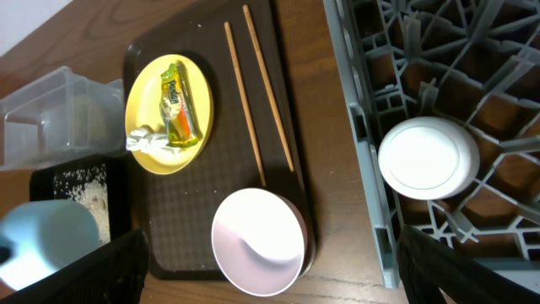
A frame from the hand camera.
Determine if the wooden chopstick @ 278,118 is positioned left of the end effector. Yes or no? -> no
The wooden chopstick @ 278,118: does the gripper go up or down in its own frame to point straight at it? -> down
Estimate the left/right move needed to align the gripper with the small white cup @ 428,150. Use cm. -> 11.3 cm right
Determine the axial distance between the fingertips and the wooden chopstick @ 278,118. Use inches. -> 10.2 in
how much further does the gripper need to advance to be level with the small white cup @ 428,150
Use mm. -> 104 mm
